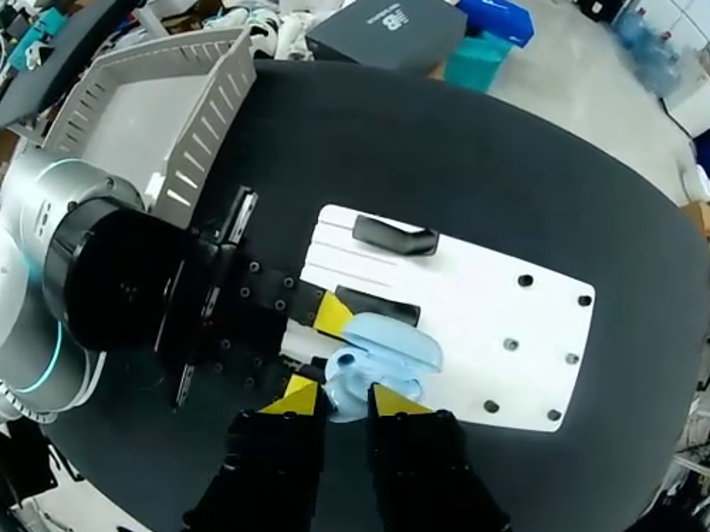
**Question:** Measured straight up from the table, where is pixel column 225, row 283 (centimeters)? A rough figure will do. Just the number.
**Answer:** 13

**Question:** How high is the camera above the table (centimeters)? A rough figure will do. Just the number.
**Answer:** 27

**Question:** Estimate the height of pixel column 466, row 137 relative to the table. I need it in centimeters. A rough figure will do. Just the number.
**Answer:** 0

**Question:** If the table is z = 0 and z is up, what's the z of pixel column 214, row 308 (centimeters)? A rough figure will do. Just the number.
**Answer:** 13

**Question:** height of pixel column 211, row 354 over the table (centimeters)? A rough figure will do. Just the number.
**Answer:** 12

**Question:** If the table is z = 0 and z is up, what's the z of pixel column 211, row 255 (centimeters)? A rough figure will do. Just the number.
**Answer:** 13

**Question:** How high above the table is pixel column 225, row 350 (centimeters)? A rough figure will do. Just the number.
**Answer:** 12

